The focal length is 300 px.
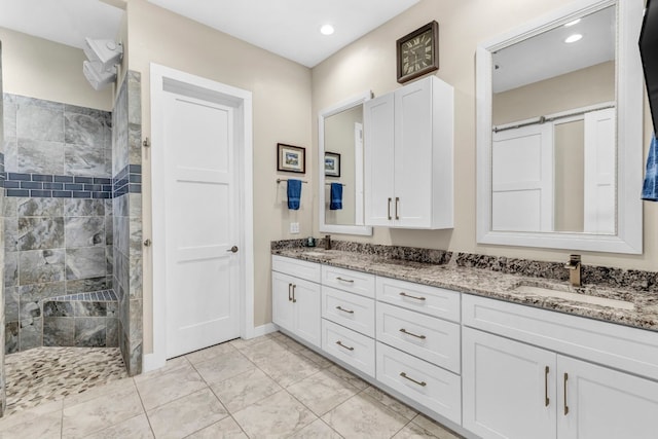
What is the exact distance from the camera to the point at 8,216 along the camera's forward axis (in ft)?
9.14

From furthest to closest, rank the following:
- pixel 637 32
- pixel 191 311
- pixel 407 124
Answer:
1. pixel 191 311
2. pixel 407 124
3. pixel 637 32

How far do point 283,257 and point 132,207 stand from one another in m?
1.34

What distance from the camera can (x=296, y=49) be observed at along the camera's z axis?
3.12 meters

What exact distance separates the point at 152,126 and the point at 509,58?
8.59ft

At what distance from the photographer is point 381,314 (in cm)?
204

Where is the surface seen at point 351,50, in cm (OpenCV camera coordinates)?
(22, -166, 300)

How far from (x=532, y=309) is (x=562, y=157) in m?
0.96

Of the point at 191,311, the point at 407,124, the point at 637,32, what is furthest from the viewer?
the point at 191,311

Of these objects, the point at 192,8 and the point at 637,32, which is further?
the point at 192,8

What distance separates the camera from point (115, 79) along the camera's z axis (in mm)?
2850

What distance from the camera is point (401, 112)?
7.32 ft

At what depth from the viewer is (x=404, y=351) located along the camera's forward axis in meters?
1.90

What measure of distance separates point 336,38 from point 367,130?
3.74 feet

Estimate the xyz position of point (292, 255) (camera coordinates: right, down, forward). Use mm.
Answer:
(-342, 337, 2850)

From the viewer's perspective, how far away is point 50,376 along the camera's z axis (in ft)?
7.67

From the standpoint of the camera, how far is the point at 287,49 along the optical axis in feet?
10.2

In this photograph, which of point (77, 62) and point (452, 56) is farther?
point (77, 62)

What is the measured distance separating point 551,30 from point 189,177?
9.22 ft

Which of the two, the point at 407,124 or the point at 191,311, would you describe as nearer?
the point at 407,124

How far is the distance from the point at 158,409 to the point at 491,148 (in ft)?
9.06

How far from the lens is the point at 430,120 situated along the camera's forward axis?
206cm

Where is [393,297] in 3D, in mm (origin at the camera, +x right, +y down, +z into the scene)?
(416, 506, 1967)
